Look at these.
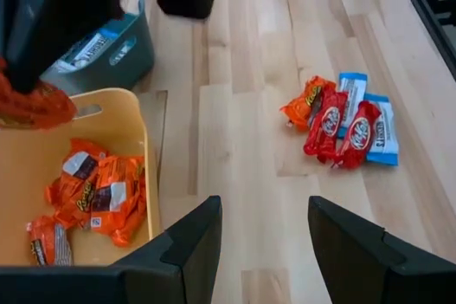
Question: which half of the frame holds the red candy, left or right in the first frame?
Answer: right

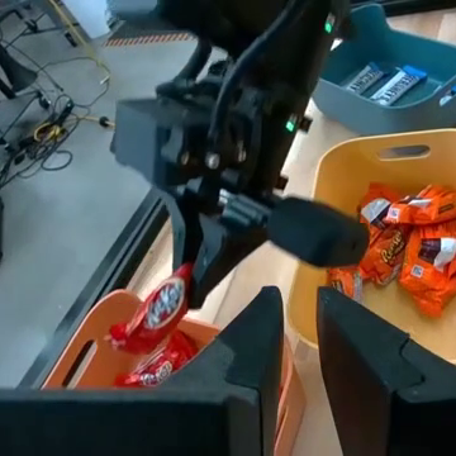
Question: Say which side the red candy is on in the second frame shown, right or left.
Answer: left

